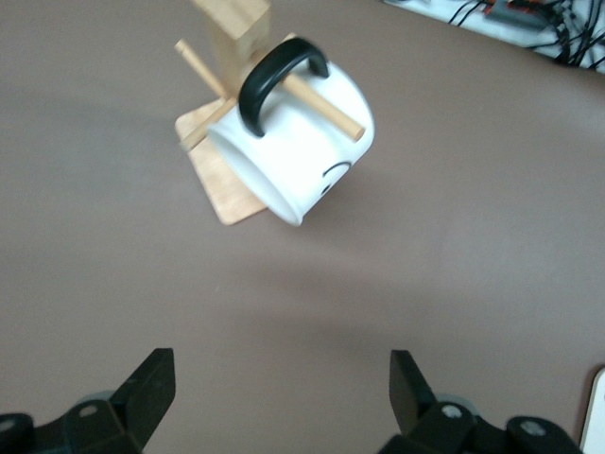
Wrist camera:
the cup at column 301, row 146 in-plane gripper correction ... right 7 millimeters and up 109 millimeters
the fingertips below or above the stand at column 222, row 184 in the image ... below
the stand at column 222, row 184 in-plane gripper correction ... left 104 millimeters and up 95 millimeters
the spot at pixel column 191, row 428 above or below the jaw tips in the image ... below
